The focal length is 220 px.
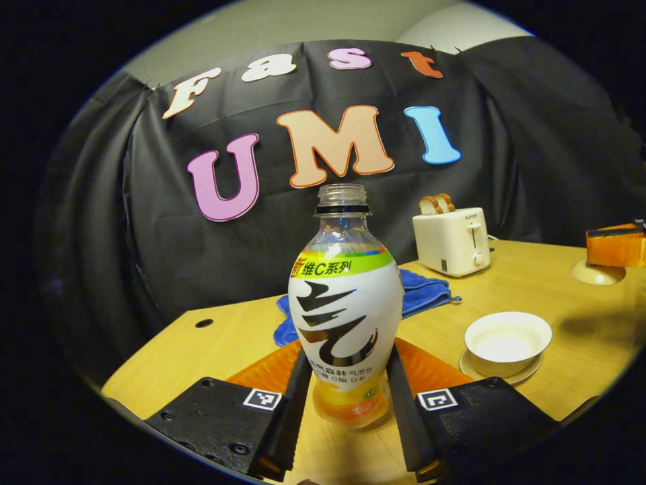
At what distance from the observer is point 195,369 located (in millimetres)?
248

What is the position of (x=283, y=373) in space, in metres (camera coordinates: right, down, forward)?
(-0.023, 0.076, 0.091)

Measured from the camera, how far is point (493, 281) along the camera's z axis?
1.098ft

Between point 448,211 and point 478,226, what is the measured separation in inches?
4.00

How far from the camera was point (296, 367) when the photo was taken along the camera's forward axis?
97 mm

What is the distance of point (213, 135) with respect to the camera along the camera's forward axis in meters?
0.634

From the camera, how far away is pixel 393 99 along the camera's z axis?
26.64 inches

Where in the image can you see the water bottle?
(344, 316)

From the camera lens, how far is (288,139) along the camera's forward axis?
2.134ft

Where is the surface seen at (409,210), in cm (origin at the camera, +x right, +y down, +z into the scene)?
(30.2, -13.0, 70.6)

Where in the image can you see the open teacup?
(507, 343)

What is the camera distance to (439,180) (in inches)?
26.70

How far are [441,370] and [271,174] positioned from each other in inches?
27.44

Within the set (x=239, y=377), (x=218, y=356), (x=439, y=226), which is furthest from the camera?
(x=439, y=226)

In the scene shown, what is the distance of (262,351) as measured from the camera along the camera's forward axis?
29.8cm

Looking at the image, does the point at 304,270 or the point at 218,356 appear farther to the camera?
the point at 218,356

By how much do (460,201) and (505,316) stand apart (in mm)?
665

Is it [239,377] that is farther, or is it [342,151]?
[342,151]

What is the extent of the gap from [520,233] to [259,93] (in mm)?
1335
